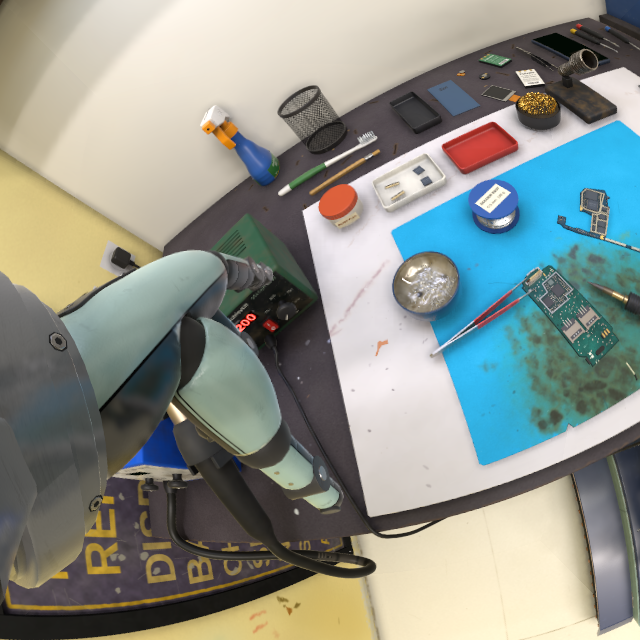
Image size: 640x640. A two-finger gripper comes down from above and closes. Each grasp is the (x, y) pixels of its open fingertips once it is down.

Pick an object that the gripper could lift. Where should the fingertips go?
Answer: [[476, 125], [509, 162]]

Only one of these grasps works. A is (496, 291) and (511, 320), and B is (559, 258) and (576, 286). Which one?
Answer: A

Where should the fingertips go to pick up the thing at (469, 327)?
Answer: [[480, 302], [503, 329]]

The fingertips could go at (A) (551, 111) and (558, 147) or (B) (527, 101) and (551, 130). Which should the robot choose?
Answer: B

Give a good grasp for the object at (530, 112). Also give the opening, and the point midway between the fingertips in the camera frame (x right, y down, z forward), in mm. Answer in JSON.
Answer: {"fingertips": [[508, 108], [568, 123]], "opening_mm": 87, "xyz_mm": [276, -260, 291]}

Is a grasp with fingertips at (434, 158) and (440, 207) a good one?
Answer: No

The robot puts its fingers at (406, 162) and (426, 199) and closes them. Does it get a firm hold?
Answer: Yes

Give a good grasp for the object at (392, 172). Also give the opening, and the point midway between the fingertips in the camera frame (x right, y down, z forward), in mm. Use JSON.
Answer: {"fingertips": [[404, 161], [424, 201]], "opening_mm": 84, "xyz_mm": [117, -173, 367]}

